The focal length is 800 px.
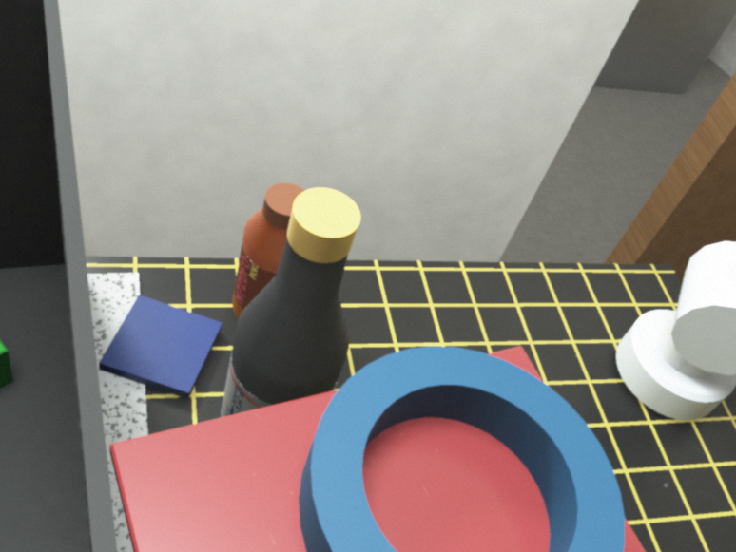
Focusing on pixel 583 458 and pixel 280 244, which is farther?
pixel 280 244

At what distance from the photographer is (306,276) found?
36.0 cm

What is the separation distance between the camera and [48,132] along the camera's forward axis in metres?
0.486

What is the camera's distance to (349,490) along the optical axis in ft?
0.842

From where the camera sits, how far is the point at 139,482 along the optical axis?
26.7 centimetres

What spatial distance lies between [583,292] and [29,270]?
44.5cm

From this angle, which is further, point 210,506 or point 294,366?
point 294,366

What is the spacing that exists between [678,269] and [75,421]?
4.436 feet

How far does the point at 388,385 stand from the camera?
11.28 inches

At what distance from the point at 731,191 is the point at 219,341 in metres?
1.155

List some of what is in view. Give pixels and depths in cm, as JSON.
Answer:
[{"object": "bottle", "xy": [297, 312], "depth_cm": 37.8}, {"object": "tile", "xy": [161, 347], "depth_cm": 54.3}]

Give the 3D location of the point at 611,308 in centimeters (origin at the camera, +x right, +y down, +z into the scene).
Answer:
(21.0, 2.8, 68.5)

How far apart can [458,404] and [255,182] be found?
649mm

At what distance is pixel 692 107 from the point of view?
100.62 inches

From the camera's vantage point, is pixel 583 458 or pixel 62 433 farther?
pixel 62 433

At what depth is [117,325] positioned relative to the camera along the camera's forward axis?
556mm

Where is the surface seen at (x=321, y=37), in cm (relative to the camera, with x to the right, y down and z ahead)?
(-4.5, -23.3, 77.7)

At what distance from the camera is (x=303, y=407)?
30.1 cm
